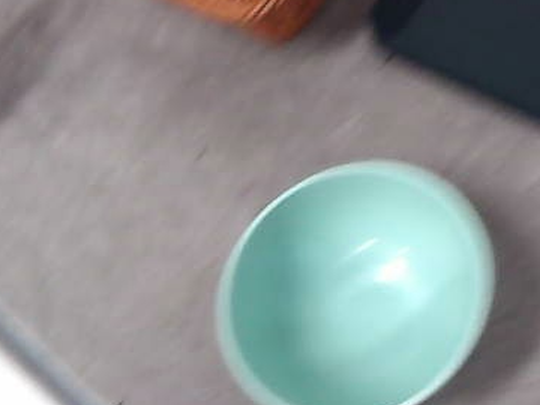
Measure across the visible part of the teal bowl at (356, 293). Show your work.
Physical span ≈ 13.0 cm
Opposite edges: (235, 375), (475, 215)
Span in pixels = √((475 − 235)² + (375 − 215)²) = 288 px
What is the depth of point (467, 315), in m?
0.287
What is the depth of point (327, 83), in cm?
40.3
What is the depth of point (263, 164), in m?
0.399
